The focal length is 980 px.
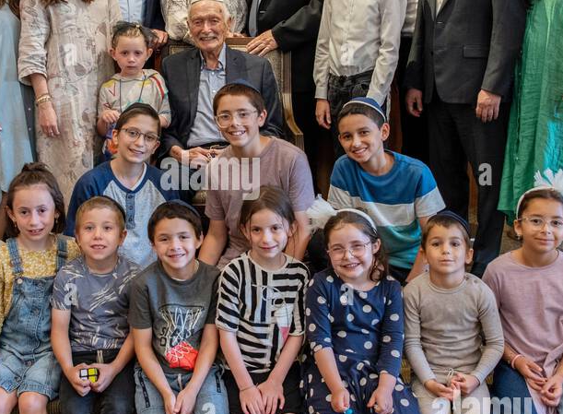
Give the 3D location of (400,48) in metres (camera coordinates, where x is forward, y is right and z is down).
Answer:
(4.02, 0.48, -0.64)

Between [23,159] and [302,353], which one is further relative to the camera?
[23,159]

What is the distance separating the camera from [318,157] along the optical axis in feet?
14.1

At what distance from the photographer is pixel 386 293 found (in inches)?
113

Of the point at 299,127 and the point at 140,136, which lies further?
the point at 299,127

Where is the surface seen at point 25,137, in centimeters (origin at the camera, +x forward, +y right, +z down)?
(367, -97, -26)

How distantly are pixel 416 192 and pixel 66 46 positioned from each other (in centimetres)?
139

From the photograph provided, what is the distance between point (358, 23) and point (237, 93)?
823 millimetres

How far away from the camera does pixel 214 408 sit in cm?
279

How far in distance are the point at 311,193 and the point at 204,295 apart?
0.62m

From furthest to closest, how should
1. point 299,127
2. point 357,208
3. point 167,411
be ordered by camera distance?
point 299,127
point 357,208
point 167,411

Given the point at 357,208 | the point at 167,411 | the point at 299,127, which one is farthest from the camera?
the point at 299,127

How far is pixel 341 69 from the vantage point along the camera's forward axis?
12.7 ft

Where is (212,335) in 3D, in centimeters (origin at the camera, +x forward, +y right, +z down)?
(287, -20, 38)

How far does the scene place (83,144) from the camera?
143 inches

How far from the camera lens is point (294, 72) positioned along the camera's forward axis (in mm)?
4104

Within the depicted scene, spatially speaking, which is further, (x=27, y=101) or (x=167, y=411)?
(x=27, y=101)

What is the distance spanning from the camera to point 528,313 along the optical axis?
2.94 metres

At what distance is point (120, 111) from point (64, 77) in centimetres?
25

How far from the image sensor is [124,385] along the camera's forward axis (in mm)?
2866

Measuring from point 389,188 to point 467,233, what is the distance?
41 cm

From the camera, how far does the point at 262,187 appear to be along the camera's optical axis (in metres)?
2.97

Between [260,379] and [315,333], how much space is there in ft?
0.71
